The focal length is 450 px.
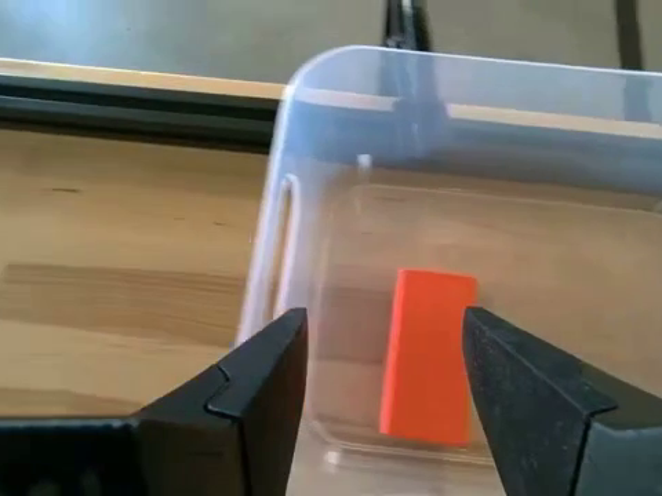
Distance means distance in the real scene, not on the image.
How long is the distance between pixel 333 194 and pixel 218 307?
0.077 metres

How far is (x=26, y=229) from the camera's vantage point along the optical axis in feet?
0.737

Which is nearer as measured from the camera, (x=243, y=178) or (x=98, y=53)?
(x=243, y=178)

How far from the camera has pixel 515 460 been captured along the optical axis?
7.9 centimetres

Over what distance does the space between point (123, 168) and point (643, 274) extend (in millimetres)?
261

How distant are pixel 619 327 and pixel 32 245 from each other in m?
0.279

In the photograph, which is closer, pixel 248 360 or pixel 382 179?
pixel 248 360

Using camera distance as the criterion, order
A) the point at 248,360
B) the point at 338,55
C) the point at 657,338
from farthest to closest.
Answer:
the point at 657,338 → the point at 338,55 → the point at 248,360

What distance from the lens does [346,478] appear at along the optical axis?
0.594 feet

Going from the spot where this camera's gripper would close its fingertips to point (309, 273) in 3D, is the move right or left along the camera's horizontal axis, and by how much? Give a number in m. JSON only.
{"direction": "left", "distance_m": 0.025}

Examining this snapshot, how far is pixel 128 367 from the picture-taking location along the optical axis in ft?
0.656

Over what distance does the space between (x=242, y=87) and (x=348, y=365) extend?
0.152 meters

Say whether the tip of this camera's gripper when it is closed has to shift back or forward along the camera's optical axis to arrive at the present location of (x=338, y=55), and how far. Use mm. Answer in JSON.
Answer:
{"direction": "forward", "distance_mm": 39}

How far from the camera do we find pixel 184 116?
22.2 cm

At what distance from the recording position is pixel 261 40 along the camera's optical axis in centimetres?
25.3

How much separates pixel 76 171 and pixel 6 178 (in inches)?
1.43

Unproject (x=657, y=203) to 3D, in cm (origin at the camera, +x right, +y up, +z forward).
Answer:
(15.8, 2.2, 20.9)

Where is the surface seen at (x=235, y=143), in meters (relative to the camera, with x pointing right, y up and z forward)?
(-0.049, 0.053, 0.231)

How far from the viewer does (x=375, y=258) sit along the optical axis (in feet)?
0.692

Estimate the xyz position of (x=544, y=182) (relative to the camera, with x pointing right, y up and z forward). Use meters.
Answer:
(0.104, 0.032, 0.214)

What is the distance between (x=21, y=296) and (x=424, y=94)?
202 millimetres

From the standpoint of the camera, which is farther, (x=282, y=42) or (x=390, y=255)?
(x=282, y=42)

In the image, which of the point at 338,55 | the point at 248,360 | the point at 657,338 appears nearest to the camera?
the point at 248,360

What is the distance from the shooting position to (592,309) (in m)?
0.200

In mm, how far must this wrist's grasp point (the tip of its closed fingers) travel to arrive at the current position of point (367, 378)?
94

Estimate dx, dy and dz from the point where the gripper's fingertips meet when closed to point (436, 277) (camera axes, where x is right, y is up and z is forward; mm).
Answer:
(26, 7, 63)

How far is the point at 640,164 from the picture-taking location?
193 millimetres
